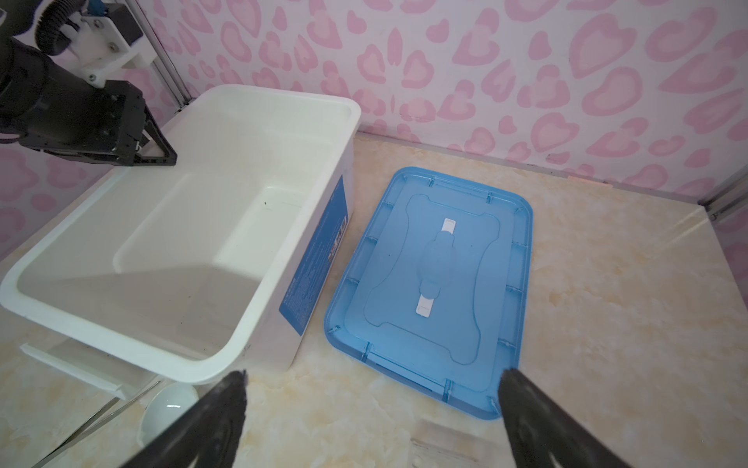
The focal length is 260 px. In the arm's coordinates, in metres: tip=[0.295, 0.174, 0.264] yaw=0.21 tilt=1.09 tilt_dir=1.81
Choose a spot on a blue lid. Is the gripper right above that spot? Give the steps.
Blue lid: at (430, 332)
Spot straight below the gripper: (381, 418)
Gap right in the image ≈ 0.066 m
Gap up in the image ≈ 0.088 m
Image right, in the arm's axes = (cos(yaw), sin(yaw)) = (cos(0.21), sin(0.21)) = (0.978, 0.208)
Image up, in the arm's axes = (-sin(yaw), cos(yaw)) = (-0.208, 0.978)
Move = gap right × image right + gap up × image up = 0.066 × (0.978, 0.208) + 0.088 × (-0.208, 0.978) = (0.046, 0.100) m
New position = tip + move = (0.295, 0.174) + (0.046, 0.100) = (0.341, 0.274) m
Distance to move = √(0.046² + 0.100²) = 0.110 m
Lined up (within 0.02 m)? 0.110 ≥ 0.02, so no
